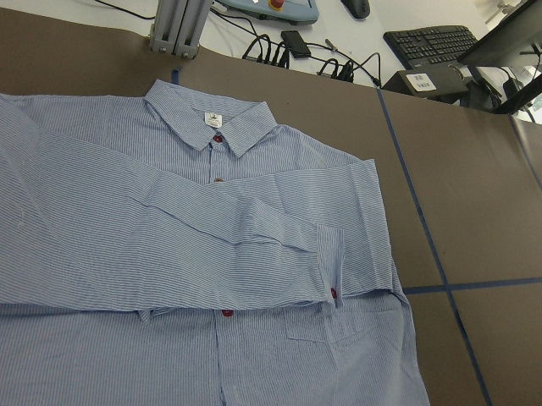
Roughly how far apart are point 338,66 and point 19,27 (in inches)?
22.67

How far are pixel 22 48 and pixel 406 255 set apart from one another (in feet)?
1.961

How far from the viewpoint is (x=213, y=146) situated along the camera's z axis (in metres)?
0.541

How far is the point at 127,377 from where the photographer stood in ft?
1.224

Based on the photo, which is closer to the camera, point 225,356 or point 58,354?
point 58,354

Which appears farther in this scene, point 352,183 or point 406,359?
point 352,183

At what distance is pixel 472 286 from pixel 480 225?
0.136m

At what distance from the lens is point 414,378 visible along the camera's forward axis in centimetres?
50.8

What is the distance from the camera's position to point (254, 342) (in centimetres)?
44.0

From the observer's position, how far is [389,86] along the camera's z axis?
0.933 m

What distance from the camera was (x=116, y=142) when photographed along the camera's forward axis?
1.592ft

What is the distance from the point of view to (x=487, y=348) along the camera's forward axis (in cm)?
58.3

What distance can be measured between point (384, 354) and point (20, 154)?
0.491 m

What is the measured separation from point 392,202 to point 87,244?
17.99 inches

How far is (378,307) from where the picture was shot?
1.754 feet

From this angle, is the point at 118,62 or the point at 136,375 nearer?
the point at 136,375

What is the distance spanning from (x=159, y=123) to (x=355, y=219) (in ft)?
1.011

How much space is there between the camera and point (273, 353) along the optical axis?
1.454 feet

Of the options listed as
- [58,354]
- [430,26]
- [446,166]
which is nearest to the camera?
[58,354]

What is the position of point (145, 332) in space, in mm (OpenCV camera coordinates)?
(-127, 129, 397)

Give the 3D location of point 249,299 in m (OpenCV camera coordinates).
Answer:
(-0.026, 0.110, 0.457)

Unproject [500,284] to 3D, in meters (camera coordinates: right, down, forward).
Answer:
(0.384, 0.134, 0.661)

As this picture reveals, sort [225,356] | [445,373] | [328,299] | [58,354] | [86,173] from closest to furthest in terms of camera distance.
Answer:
[58,354] → [225,356] → [86,173] → [328,299] → [445,373]
